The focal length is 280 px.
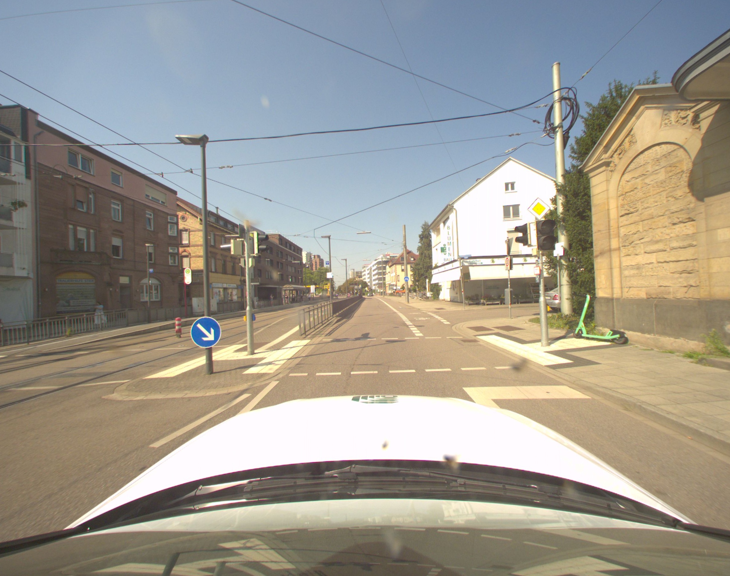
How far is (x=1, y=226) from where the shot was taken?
16828 mm

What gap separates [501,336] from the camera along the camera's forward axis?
8.62m

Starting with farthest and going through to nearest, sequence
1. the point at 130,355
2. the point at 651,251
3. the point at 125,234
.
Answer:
1. the point at 125,234
2. the point at 130,355
3. the point at 651,251

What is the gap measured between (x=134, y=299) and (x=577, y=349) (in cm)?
3476

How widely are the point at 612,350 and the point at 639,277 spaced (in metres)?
1.72

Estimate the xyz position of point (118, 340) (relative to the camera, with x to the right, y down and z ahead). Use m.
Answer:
(-10.45, 2.22, 12.11)

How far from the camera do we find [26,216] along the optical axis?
17995 millimetres

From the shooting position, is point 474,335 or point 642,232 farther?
point 474,335

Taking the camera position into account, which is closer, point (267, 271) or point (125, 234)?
point (125, 234)

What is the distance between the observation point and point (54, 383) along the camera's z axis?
229 inches

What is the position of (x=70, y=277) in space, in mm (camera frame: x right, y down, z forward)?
(-22326, -748, 21758)

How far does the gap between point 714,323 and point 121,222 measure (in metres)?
36.9

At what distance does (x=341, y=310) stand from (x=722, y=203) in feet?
56.3

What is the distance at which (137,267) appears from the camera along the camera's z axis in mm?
28366

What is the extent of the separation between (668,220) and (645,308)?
1781 mm

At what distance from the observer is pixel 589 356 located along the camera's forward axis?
565 centimetres

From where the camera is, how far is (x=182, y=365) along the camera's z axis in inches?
243

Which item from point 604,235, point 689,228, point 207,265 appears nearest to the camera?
point 689,228

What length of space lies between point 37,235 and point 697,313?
32694 mm

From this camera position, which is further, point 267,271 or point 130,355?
point 267,271

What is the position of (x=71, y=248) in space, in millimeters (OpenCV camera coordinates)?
(-22982, -3074, 22492)

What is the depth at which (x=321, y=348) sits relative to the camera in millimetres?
7794

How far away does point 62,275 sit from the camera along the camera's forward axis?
2150cm
